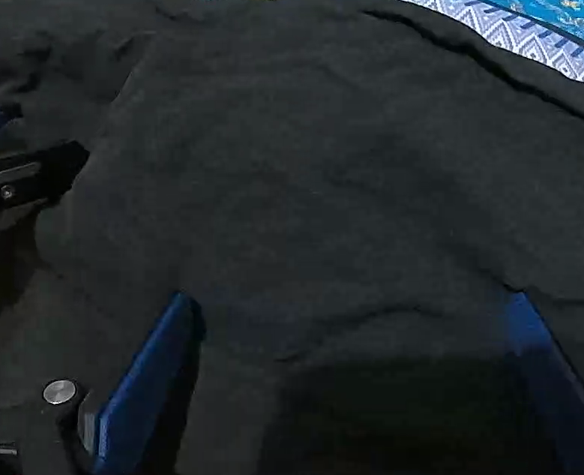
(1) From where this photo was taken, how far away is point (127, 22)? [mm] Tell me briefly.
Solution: It's 150 millimeters away.
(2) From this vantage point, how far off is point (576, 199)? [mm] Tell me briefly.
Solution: Somewhere near 115 millimeters.
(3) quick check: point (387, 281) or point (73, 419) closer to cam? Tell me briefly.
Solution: Closer: point (73, 419)
